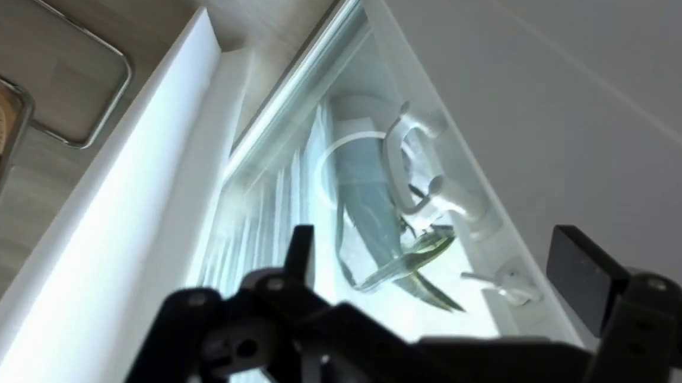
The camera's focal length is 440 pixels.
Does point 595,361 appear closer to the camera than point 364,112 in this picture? Yes
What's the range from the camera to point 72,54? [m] I'd say 1.36 m.
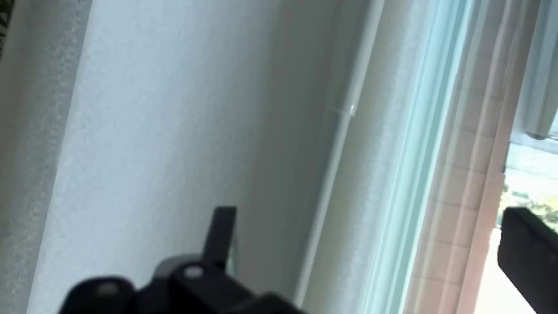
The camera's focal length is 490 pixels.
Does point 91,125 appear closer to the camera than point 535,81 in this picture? Yes
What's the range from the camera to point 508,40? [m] I'd say 2.52 m.
